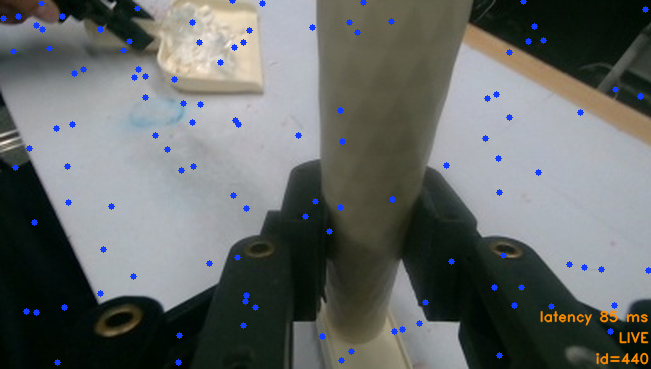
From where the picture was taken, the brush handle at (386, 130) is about seven centimetres away.
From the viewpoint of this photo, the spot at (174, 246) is twenty-six centimetres away.
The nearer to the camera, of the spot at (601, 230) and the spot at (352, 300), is the spot at (352, 300).
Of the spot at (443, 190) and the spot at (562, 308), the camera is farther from the spot at (443, 190).
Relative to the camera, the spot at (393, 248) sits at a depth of nine centimetres.
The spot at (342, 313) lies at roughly thirteen centimetres from the camera.
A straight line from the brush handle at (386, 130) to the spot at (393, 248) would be four centimetres long.
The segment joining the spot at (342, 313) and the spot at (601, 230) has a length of twenty-nine centimetres.
